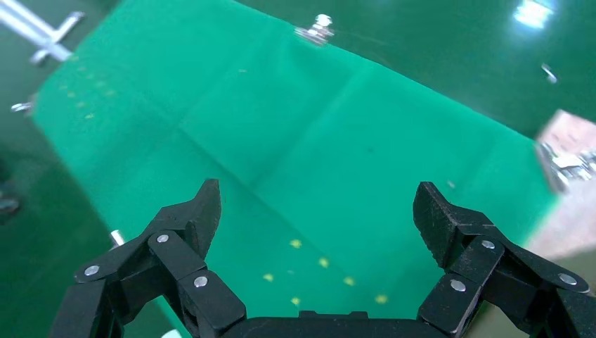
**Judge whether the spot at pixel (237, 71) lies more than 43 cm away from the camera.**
Yes

